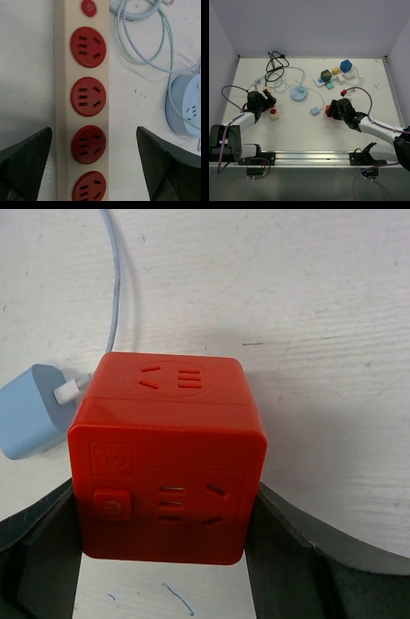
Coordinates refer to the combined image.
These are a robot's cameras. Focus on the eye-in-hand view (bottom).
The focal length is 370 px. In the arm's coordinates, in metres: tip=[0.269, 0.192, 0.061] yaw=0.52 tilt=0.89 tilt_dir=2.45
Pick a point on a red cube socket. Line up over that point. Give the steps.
Red cube socket: at (165, 426)
Where the gripper would land: (164, 485)
Gap right in the picture ≈ 0.018 m
Gap up in the picture ≈ 0.025 m
Picture right, in the arm's axes = (cos(yaw), sin(yaw)) = (cos(0.52), sin(0.52)) = (0.868, 0.497)
Picture up, in the arm's axes = (-sin(yaw), cos(yaw)) = (-0.497, 0.868)
Move = gap right × picture right + gap up × picture up = 0.018 × (0.868, 0.497) + 0.025 × (-0.497, 0.868) = (0.003, 0.031) m
New position = tip + move = (0.269, 0.192) + (0.003, 0.031) = (0.272, 0.223) m
Distance to move = √(0.003² + 0.031²) = 0.031 m
Already lined up (within 0.02 m)? 0.031 ≥ 0.02, so no
